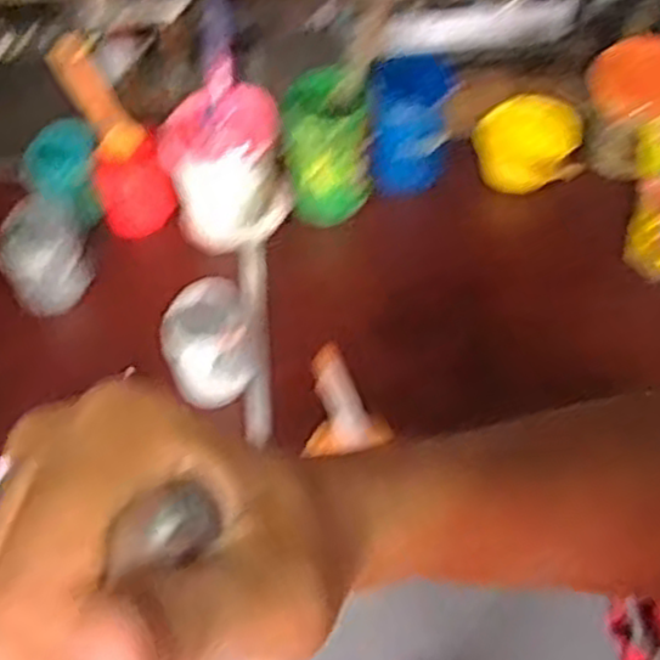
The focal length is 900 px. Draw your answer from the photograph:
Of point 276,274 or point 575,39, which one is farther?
point 575,39

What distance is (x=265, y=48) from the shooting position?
1329mm

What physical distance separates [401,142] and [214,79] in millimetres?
235

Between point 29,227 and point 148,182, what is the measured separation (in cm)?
16.1

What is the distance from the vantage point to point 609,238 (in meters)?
1.102

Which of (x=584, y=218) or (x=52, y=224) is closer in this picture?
(x=52, y=224)

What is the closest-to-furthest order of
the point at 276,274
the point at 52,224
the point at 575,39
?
the point at 52,224 → the point at 276,274 → the point at 575,39

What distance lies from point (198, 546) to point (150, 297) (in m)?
0.997

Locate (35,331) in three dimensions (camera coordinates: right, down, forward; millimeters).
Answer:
(-359, 1, 1107)

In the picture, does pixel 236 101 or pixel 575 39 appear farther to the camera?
pixel 575 39

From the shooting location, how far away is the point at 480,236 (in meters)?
1.180

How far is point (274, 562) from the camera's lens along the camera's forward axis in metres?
0.183

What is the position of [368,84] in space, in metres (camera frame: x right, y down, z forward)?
(0.045, -0.287, 1.044)

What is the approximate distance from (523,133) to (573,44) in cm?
94.8

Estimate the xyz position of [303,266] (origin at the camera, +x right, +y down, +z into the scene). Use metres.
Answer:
(-0.036, -0.087, 1.227)

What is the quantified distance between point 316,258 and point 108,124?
0.336 meters

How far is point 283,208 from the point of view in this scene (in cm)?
110.6

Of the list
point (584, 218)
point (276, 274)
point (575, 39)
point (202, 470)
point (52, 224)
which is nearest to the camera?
point (202, 470)

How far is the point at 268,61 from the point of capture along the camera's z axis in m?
1.338

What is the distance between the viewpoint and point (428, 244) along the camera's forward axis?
1.201 metres

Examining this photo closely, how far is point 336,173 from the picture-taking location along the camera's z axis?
3.529 ft

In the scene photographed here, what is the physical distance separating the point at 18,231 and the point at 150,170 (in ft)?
0.574

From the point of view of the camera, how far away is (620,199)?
1077 millimetres
